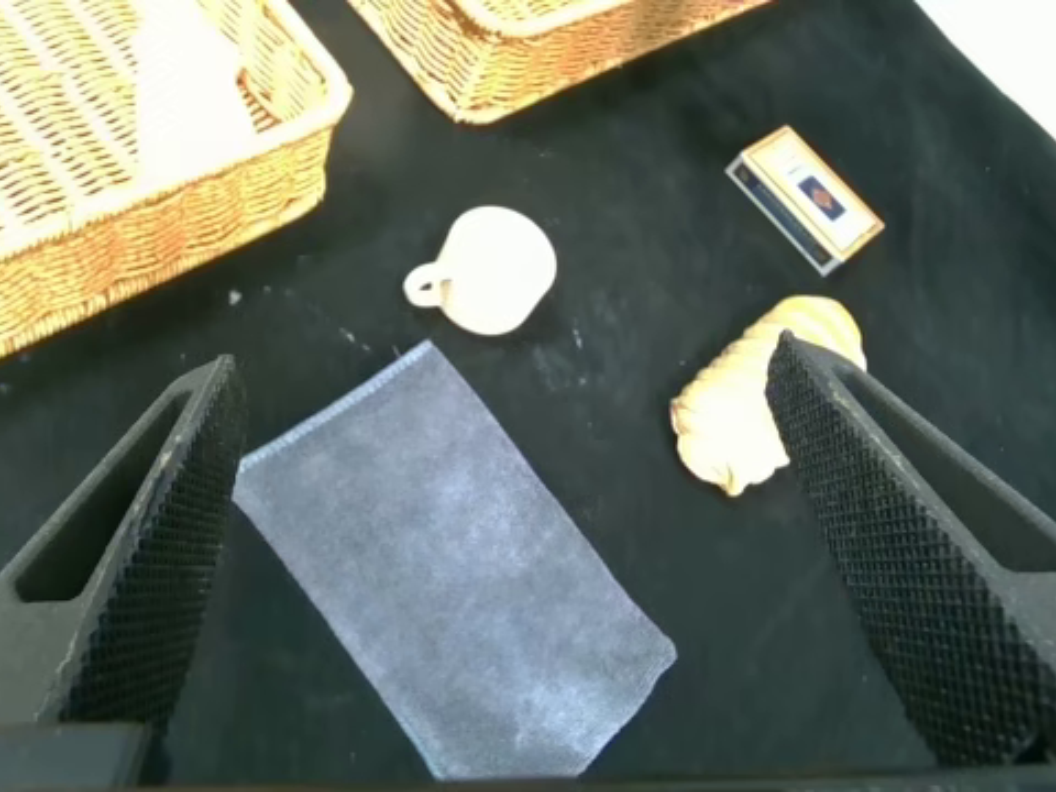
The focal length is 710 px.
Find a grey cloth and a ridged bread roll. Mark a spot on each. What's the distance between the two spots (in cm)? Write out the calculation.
Grey cloth: pixel (509, 650), depth ~ 28.8 cm
Ridged bread roll: pixel (722, 421), depth ~ 35.3 cm
Offset across the image ~ 14.3 cm
Depth offset = 35.3 - 28.8 = 6.5 cm
Distance = sqrt(offset across the image**2 + depth offset**2) = sqrt(14.3**2 + 6.5**2) = 15.7 cm
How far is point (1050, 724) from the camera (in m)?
0.071
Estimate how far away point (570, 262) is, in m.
0.401
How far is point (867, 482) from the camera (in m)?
0.101
